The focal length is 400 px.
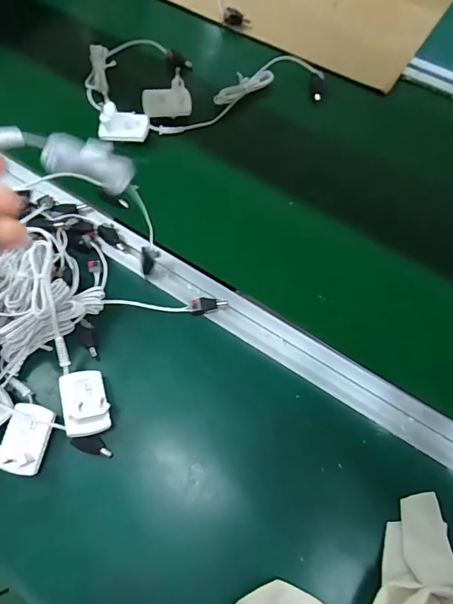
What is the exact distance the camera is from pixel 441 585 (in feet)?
1.026

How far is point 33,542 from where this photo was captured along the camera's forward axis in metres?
0.339

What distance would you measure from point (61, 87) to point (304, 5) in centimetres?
44.3

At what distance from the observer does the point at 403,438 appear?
38.3cm

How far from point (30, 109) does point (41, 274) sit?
0.544m

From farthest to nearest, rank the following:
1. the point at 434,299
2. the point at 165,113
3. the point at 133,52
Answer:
the point at 133,52, the point at 165,113, the point at 434,299

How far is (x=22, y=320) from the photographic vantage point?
0.358m

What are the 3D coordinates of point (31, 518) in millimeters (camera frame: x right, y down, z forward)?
(-175, 194, 346)

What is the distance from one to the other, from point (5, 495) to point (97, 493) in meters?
0.080

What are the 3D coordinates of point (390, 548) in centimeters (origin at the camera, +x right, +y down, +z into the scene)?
(14.0, 21.1, 34.0)

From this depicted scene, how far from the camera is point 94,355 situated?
0.402 m

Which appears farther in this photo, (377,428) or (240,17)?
(240,17)

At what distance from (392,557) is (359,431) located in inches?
4.08

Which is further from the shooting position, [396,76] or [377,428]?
[396,76]

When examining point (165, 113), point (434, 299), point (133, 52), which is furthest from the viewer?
point (133, 52)

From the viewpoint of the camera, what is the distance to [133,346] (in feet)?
1.350

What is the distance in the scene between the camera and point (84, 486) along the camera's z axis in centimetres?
36.9

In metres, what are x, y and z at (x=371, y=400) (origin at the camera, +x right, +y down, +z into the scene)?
(0.141, 0.097, 0.394)

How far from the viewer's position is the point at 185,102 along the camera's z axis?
20.79 inches

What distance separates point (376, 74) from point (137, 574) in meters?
0.655

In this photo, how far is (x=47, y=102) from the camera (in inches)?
29.91

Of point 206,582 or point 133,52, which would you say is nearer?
point 206,582

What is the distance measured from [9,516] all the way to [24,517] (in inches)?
0.52
